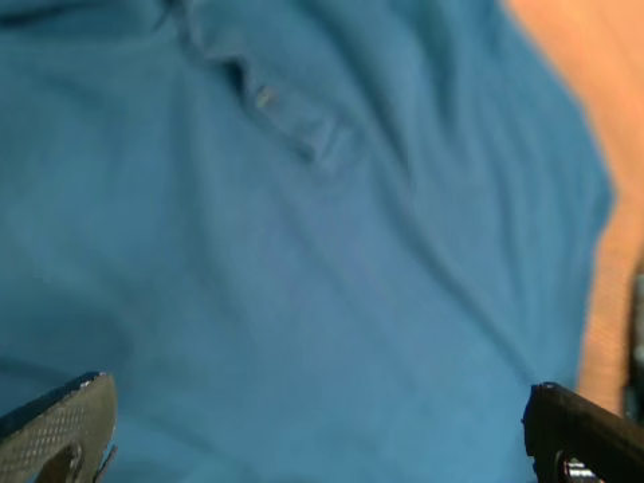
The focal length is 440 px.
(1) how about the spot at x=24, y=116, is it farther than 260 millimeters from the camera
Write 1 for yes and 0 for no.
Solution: 0
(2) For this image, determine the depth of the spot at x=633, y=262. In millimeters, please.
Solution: That's 679 millimeters.
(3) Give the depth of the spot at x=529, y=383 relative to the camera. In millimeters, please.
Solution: Looks like 482 millimeters.
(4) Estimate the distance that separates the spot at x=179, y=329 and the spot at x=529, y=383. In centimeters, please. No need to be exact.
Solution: Close to 41 centimeters.
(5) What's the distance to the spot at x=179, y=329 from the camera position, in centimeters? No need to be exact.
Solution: 23 centimeters from the camera.
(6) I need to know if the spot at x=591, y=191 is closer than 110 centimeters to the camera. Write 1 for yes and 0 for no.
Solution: 1
